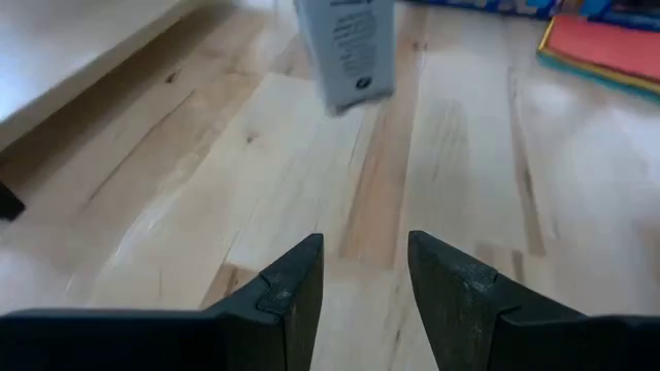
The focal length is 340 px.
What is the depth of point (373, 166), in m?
0.232
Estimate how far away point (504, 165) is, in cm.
24.4
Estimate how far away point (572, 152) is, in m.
0.262
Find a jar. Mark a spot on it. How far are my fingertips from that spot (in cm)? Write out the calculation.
Where the fingertips would meet: at (363, 247), depth ≈ 11.0 cm
Jar: at (345, 46), depth ≈ 15.9 cm
Ahead = object depth - fingertip depth = 15.9 - 11.0 = 4.9 cm
Right of the fingertips ≈ -0.3 cm
Down from the fingertips ≈ -8.7 cm
Total distance = √(ahead² + right² + down²) = √(4.9² + (-0.3)² + (-8.7)²) = 10.0 cm
